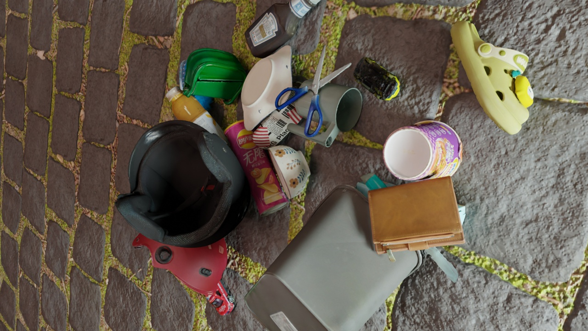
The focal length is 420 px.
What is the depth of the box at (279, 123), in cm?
87.5
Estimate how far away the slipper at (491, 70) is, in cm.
61.5
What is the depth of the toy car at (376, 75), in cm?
76.5
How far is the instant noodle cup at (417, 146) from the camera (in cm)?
69.0
